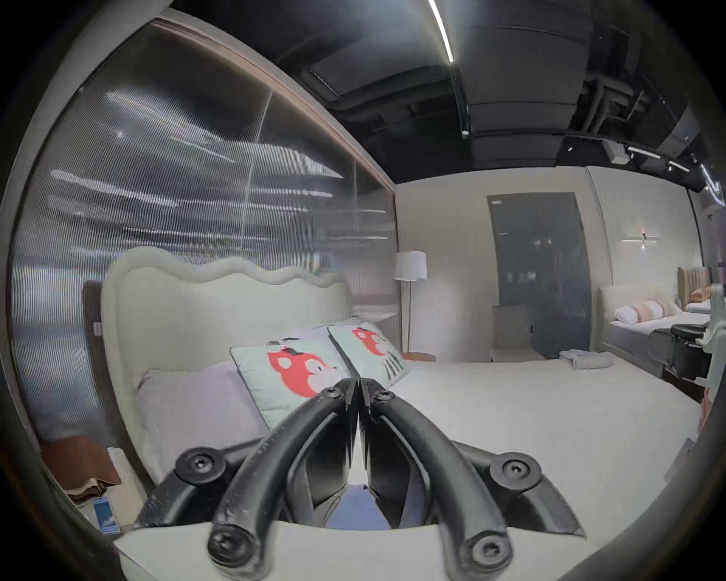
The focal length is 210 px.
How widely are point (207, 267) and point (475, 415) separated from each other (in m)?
1.203

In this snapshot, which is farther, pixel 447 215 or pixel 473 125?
pixel 447 215

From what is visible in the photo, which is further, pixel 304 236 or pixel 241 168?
pixel 304 236

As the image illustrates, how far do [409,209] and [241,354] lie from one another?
3053mm

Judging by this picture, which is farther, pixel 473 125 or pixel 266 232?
pixel 473 125

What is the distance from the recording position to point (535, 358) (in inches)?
49.76

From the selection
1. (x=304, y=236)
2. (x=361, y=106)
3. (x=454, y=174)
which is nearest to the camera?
(x=304, y=236)

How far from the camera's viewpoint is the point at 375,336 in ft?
3.857

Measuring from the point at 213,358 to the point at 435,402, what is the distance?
92.6 cm

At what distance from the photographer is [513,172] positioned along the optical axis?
90.18 inches

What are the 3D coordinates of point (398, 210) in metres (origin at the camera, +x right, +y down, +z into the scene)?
(0.545, -1.223, 3.144)

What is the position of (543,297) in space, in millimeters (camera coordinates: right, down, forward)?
(2343, 95, 2166)

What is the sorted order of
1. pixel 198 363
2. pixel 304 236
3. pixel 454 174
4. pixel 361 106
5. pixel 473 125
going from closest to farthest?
pixel 198 363, pixel 304 236, pixel 473 125, pixel 361 106, pixel 454 174

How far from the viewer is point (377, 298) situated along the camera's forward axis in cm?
226.8

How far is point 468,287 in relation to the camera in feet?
8.688

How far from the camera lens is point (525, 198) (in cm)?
224.0

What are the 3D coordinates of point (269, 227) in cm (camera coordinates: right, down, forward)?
(-51.6, -34.4, 108.5)

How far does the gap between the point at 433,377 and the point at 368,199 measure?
78.23 inches

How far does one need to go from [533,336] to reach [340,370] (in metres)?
2.761

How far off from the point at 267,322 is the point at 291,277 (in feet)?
1.044

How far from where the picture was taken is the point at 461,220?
106.29 inches

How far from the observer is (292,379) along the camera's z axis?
591mm

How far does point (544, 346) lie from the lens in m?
2.125
